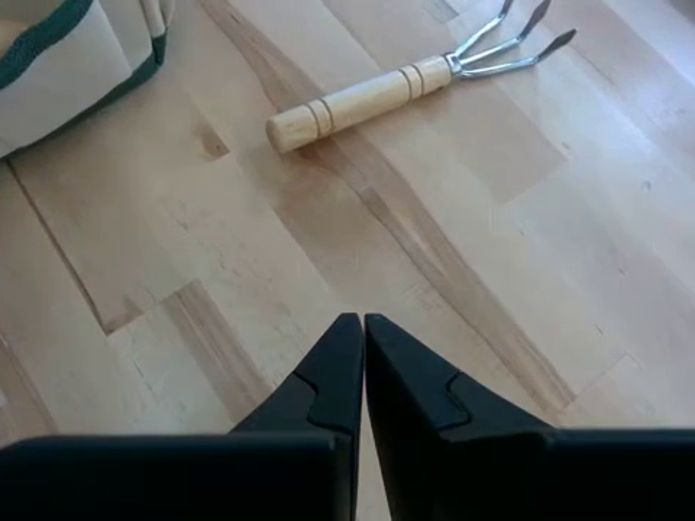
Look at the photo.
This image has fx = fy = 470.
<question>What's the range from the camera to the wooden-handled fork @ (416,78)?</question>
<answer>It's about 8.5 inches away.</answer>
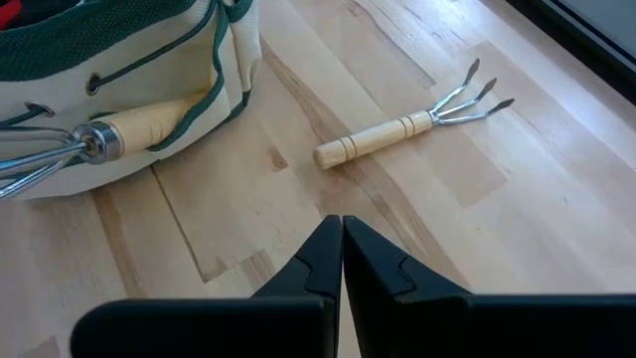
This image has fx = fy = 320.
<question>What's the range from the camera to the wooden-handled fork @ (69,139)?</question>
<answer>It's about 6.1 inches away.</answer>
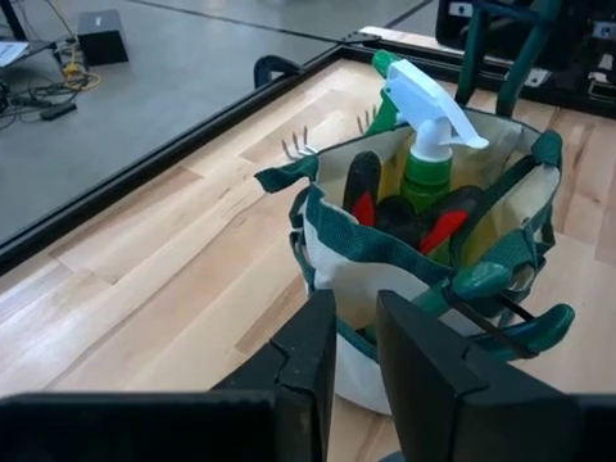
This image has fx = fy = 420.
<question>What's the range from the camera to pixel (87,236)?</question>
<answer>It's about 16.3 inches away.</answer>
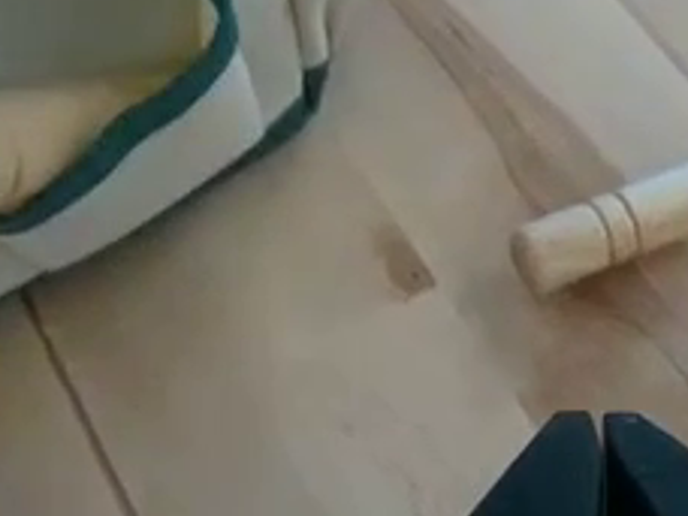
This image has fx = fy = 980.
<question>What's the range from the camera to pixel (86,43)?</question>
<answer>It's about 7.4 inches away.</answer>
